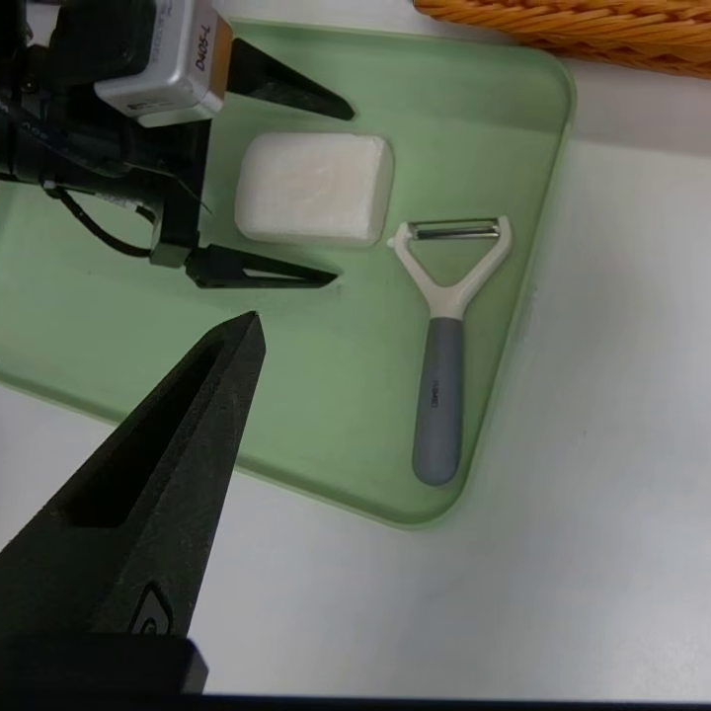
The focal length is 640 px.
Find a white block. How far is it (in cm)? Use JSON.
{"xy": [315, 176], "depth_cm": 35.4}
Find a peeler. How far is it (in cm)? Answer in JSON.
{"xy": [438, 421], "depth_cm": 32.2}
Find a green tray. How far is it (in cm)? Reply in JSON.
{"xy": [78, 319], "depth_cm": 41.8}
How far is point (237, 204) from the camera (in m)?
0.369
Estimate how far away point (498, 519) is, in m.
0.327
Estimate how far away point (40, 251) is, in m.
0.436
